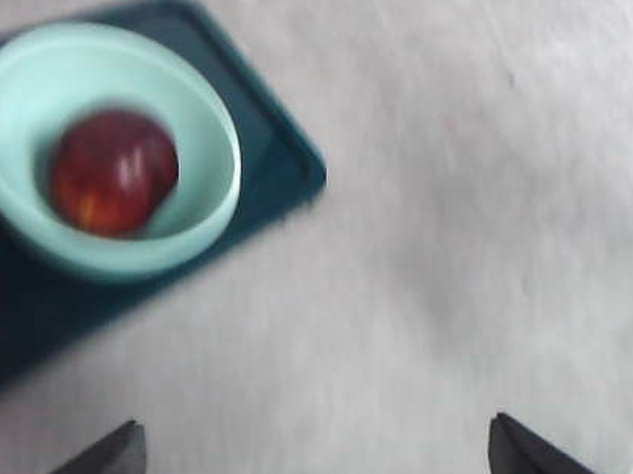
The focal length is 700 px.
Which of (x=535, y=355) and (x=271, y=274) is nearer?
(x=271, y=274)

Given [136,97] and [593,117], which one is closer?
[136,97]

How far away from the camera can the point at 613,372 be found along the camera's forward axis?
487mm

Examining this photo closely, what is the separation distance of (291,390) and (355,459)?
4.9 cm

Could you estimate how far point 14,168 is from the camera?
0.353 meters

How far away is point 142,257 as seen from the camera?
32.1 cm

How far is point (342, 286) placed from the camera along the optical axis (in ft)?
1.376

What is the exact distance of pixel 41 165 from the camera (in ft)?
1.213

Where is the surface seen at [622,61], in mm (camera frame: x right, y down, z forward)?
(298, -170, 697)

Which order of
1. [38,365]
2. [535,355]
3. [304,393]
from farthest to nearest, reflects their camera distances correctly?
[535,355] → [304,393] → [38,365]

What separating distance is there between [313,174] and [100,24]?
0.510 ft

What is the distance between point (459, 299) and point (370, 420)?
11.3 cm

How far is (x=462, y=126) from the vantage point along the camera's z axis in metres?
0.541

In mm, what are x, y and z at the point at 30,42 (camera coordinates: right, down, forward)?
(-132, -90, 333)

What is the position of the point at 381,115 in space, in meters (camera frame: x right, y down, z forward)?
(0.047, -0.086, 0.507)

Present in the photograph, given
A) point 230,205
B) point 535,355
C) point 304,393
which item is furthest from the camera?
point 535,355

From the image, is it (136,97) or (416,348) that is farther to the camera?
(416,348)

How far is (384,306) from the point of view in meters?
0.427

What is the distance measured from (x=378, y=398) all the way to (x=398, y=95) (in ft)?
0.778

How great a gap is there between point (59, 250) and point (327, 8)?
0.307 m

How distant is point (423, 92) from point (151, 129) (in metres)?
0.259

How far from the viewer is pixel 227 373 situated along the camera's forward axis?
36.1cm

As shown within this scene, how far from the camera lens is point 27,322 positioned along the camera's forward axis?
0.328 metres
